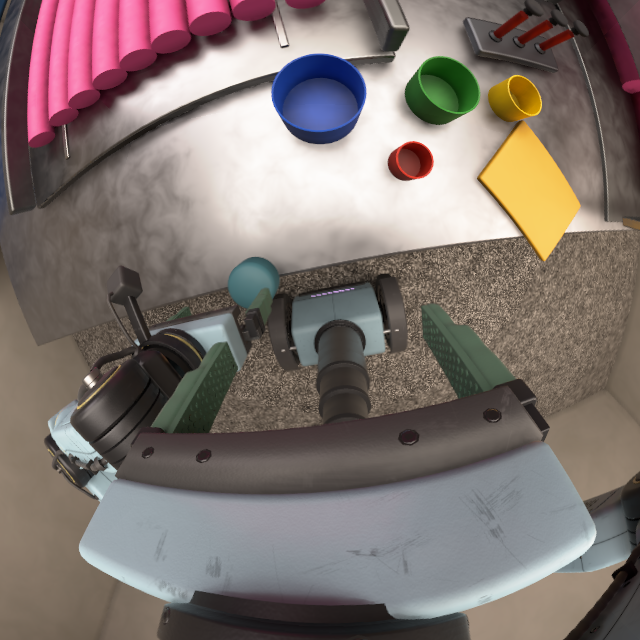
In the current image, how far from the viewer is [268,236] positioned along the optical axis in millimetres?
458

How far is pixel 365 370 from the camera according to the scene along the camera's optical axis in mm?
787

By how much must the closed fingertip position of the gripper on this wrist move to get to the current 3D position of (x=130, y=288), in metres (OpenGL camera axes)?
(-0.153, 0.036, -0.030)

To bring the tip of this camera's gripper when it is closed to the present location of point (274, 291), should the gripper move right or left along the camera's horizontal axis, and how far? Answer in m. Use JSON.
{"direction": "left", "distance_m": 0.079}

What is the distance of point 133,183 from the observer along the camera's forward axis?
0.408m

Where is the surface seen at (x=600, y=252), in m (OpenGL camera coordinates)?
(1.934, 0.465, -1.140)

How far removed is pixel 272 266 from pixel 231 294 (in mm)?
86

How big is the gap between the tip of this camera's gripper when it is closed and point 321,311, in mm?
914

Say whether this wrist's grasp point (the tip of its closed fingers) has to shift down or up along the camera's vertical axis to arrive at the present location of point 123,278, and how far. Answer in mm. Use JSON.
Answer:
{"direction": "up", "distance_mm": 44}

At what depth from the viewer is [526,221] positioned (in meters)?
0.404

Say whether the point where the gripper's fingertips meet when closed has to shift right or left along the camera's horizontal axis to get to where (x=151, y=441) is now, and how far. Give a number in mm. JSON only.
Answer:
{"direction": "left", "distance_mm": 53}

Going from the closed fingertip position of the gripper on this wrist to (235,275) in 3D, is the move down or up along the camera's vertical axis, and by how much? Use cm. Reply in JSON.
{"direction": "up", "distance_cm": 8.5}

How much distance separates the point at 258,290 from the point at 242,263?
5.3cm

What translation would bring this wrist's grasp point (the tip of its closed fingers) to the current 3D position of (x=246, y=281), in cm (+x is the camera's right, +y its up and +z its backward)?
(-12.3, 7.4, -28.5)

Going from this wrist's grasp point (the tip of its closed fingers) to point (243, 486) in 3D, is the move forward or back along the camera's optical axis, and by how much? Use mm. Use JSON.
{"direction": "back", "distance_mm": 102}

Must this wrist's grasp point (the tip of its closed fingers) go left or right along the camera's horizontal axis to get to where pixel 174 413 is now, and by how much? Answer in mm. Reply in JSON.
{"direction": "left", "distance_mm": 62}

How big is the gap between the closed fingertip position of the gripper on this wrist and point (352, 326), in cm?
85.6

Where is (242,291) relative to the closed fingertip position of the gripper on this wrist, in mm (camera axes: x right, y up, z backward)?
(-132, 58, -292)

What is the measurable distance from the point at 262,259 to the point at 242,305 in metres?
0.087

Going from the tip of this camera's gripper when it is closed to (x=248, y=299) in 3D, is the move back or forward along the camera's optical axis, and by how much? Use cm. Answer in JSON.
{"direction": "forward", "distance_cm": 29.9}
